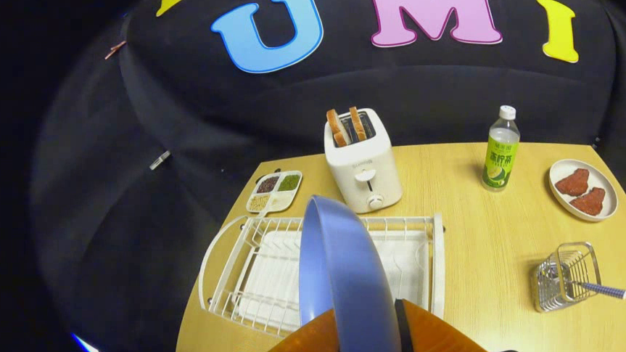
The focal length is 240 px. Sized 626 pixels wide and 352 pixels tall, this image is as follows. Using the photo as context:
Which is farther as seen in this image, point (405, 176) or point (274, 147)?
point (274, 147)

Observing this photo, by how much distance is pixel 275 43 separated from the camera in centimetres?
54.4

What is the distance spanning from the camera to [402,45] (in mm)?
475

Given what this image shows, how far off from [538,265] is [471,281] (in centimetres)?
12.4

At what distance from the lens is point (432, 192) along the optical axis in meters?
0.46

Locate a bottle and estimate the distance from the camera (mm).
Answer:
(502, 150), 327 mm

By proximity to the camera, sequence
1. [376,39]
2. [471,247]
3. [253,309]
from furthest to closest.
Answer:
[376,39] → [253,309] → [471,247]

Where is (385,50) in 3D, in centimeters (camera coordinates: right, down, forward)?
(15.0, -36.8, 50.0)

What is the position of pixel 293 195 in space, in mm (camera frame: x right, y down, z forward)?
(-50, 55, 597)

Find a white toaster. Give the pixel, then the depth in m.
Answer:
[363, 162], 0.396 m

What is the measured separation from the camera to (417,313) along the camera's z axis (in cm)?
9.8

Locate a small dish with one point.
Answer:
[583, 189]

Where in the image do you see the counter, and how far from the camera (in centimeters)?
(487, 242), 31.7 centimeters

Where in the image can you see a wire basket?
(565,278)

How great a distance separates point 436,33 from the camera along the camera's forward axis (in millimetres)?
424

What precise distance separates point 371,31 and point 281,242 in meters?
0.60

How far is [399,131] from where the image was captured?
2.156 feet

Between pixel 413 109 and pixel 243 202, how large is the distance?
0.57 metres

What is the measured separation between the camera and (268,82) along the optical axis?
64.1 centimetres

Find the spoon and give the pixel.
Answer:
(601, 289)

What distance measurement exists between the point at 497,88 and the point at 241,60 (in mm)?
716

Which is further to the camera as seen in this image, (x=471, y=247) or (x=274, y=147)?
(x=274, y=147)

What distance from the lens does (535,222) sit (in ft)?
0.97
